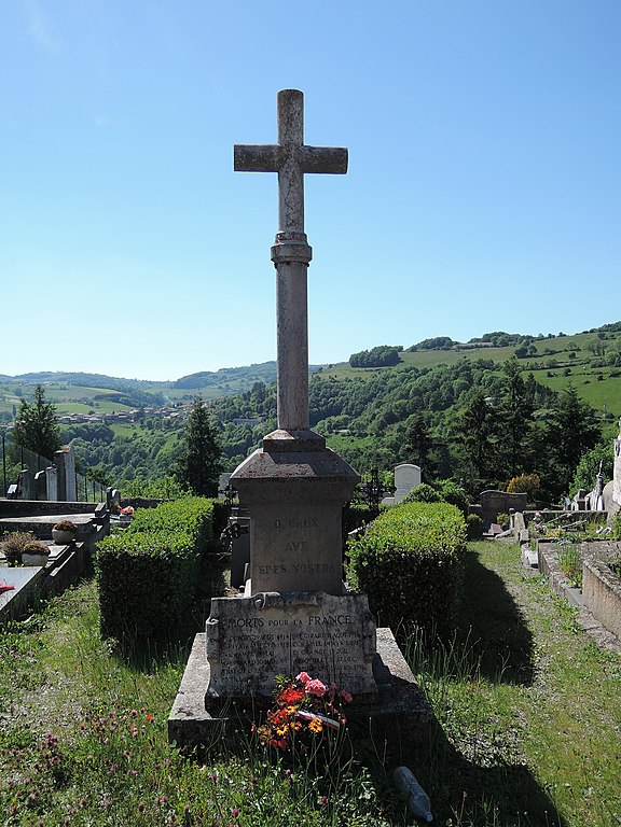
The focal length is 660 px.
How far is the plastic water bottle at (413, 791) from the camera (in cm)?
414.8
